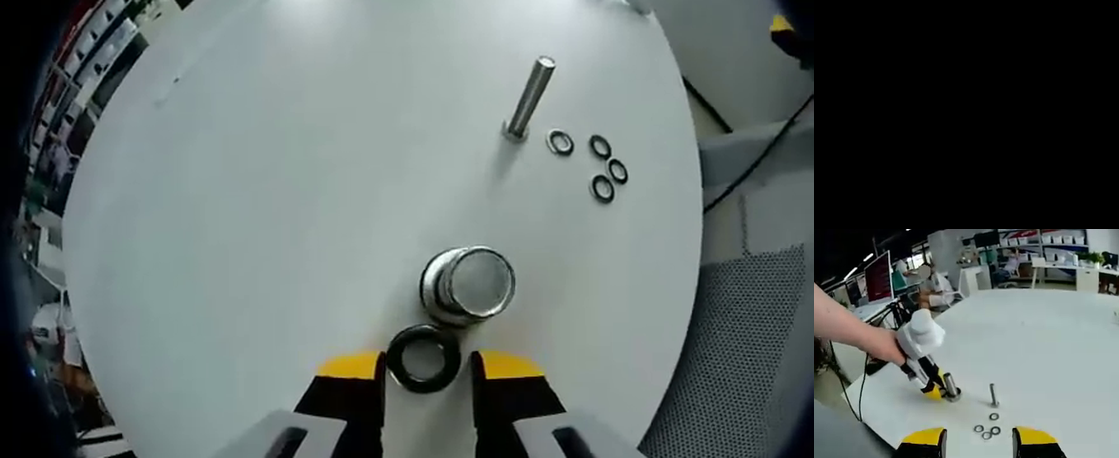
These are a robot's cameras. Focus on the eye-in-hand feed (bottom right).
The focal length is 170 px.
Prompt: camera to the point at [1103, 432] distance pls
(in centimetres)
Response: Roughly 19.4 centimetres.

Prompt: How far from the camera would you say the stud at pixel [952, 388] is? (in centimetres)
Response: Roughly 35.6 centimetres.

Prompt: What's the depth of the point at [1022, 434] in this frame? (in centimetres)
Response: Roughly 8.9 centimetres.

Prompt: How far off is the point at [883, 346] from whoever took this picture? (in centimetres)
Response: Roughly 29.3 centimetres.

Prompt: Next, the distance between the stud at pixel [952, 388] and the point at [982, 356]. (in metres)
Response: Roughly 0.177 metres.

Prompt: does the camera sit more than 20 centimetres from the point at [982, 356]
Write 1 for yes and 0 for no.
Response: 1

